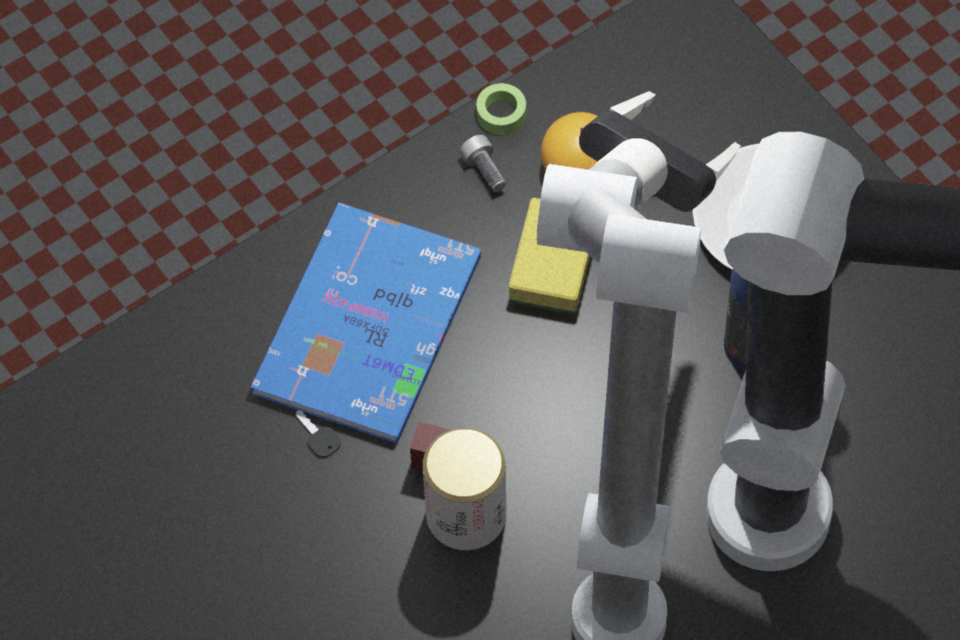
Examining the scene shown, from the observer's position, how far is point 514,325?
297.9cm

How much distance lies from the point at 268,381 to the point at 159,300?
0.146m

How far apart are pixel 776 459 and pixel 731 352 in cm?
28.4

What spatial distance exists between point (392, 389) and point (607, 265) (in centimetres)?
61.8

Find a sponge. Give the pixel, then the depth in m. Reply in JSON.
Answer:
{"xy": [546, 272], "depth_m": 2.969}

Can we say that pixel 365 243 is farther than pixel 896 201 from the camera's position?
Yes

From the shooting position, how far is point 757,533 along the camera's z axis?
283.0 centimetres

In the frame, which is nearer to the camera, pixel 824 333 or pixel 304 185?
pixel 824 333

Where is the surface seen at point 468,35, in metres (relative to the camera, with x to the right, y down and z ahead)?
(-0.015, -0.373, 4.089)

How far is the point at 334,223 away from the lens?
3020mm

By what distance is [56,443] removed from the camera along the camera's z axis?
292.5 centimetres

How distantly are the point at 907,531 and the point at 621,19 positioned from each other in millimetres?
623

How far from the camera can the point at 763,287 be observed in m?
2.428

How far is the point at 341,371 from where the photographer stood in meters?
2.941

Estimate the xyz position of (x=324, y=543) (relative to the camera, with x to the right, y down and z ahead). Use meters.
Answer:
(-0.143, 0.205, 2.871)

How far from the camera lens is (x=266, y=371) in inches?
115.83

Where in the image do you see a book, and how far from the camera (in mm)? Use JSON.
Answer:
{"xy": [367, 322], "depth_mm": 2966}

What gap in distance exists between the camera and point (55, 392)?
116.18 inches
